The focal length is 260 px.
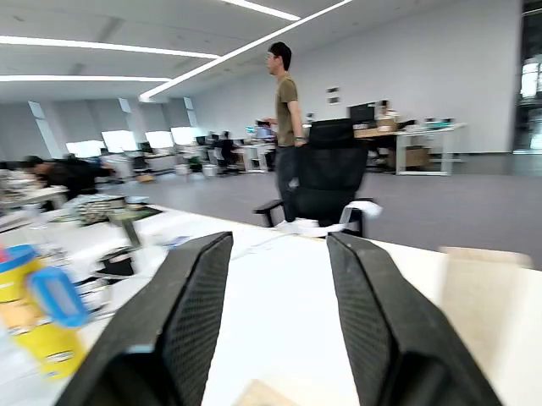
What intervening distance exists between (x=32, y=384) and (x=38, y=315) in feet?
0.387

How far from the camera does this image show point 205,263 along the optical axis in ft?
0.232

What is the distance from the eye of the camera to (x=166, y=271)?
6.5cm

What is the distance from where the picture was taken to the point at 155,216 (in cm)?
94.1

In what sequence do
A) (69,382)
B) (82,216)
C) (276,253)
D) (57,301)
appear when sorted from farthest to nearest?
(82,216), (276,253), (57,301), (69,382)

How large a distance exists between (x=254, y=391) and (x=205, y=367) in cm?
28.2

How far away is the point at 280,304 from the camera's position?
44.1 centimetres

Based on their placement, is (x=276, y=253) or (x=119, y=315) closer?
(x=119, y=315)

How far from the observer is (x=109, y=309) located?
1.566 feet

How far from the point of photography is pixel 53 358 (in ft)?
1.065

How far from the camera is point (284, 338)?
0.373 metres

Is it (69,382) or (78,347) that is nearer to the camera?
(69,382)

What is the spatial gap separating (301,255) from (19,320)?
0.467 metres

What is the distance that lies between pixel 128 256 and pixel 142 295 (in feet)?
2.086

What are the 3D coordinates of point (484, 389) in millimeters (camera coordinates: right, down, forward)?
(37, 30, 44)

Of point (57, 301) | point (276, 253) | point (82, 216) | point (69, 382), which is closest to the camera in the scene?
point (69, 382)

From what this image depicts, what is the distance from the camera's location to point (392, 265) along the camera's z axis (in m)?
0.069

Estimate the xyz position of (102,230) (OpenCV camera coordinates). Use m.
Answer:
(-0.593, 0.033, 0.876)

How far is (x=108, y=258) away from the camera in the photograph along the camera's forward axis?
23.08 inches

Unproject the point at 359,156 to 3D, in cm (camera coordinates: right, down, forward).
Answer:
(39.0, -30.0, 119.9)

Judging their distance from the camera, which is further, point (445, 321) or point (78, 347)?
point (78, 347)

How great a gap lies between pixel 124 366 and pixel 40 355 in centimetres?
41.0

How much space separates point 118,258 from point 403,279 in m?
0.659
